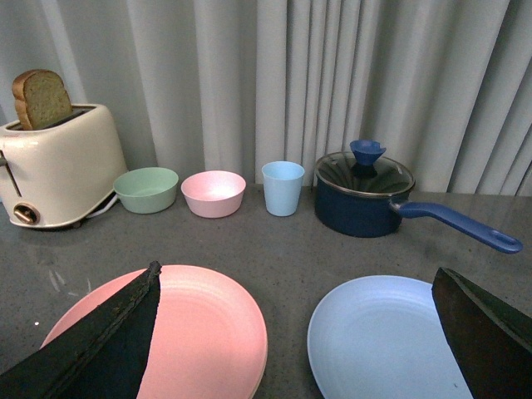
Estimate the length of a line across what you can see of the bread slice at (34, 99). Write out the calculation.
Physical size ≈ 9.1 cm
Opposite edges: (15, 108), (64, 86)
Size in pixels = √((64 - 15)² + (108 - 86)²) = 54 px
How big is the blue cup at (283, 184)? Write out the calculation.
Physical size ≈ 10.2 cm
Opposite edges: (283, 161), (283, 215)
Size in pixels = 215 - 161 = 54 px
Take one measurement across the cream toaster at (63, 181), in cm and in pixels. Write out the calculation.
Physical size ≈ 15.6 cm
Opposite edges: (48, 127), (75, 223)
Size in pixels = √((75 - 48)² + (223 - 127)²) = 100 px
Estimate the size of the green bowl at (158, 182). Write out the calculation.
Physical size ≈ 10.7 cm
Opposite edges: (115, 190), (175, 190)
Size in pixels = 175 - 115 = 60 px
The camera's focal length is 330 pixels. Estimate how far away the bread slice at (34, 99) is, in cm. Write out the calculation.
Distance = focal length × physical size / size in pixels = 330 × 9.1 / 54 = 55.6 cm
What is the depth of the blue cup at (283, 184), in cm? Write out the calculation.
Distance = focal length × physical size / size in pixels = 330 × 10.2 / 54 = 62.3 cm
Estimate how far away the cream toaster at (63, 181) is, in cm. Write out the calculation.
Distance = focal length × physical size / size in pixels = 330 × 15.6 / 100 = 51.5 cm
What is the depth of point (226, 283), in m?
0.411
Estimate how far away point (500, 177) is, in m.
0.662
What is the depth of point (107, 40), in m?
0.600
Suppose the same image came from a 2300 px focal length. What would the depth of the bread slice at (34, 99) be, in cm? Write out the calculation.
Distance = focal length × physical size / size in pixels = 2300 × 9.1 / 54 = 387.6 cm
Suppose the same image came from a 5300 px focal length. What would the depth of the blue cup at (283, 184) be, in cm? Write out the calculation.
Distance = focal length × physical size / size in pixels = 5300 × 10.2 / 54 = 1001.1 cm
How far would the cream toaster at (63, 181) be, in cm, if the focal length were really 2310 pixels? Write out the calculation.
Distance = focal length × physical size / size in pixels = 2310 × 15.6 / 100 = 360.4 cm
